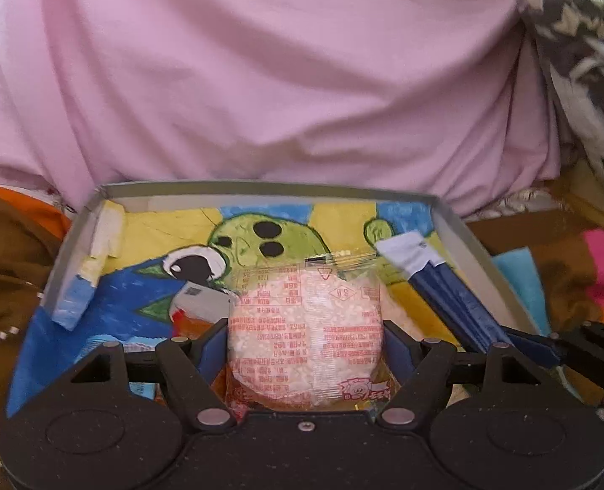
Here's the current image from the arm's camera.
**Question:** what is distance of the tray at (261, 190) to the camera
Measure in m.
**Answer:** About 0.286 meters

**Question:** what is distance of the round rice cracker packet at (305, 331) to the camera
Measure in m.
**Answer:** About 0.131 meters

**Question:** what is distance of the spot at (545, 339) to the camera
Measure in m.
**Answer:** About 0.144 meters

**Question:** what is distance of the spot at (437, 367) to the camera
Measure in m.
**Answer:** About 0.080 meters

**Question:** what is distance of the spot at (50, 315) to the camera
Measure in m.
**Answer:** About 0.150 meters

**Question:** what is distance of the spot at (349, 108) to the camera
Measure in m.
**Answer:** About 0.267 meters

